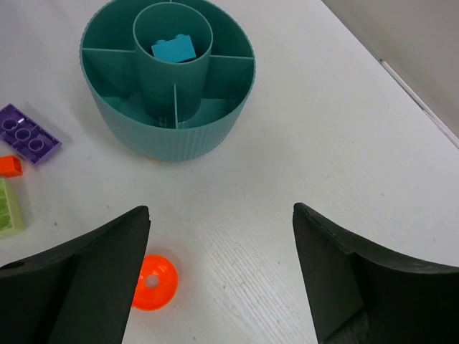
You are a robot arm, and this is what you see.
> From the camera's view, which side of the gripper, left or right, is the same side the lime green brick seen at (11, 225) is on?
Left.
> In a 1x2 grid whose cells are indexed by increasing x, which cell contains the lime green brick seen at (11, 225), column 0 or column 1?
Column 0.
